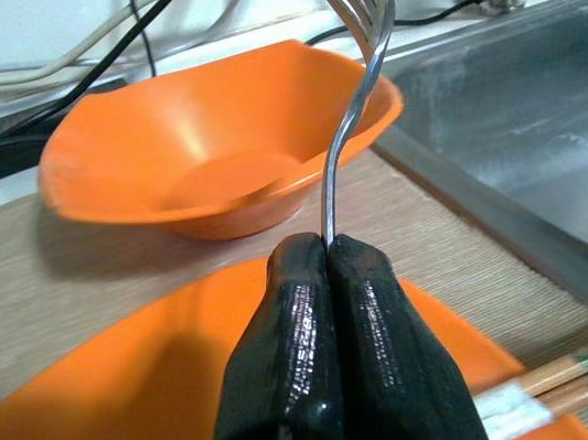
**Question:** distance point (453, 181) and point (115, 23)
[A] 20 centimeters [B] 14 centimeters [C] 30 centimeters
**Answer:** C

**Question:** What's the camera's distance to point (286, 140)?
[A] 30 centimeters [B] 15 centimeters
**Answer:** A

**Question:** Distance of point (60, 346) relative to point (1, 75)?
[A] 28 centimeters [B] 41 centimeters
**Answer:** A

